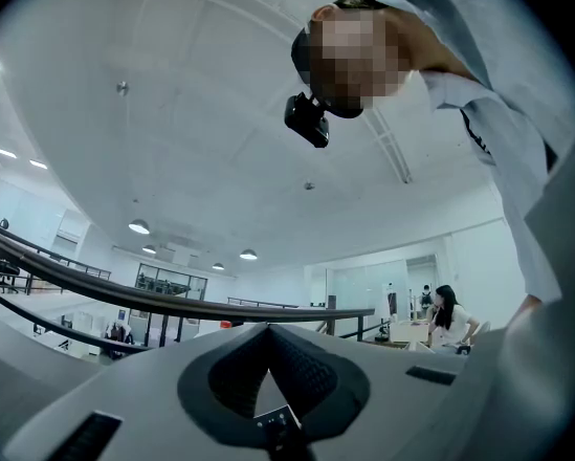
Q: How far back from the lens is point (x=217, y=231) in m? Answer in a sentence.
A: I'd say 5.55 m.
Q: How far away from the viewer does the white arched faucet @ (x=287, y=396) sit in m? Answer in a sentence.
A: I can't answer that: there isn't a white arched faucet in the photo.
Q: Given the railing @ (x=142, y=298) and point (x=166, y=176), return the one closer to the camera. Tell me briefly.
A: the railing @ (x=142, y=298)
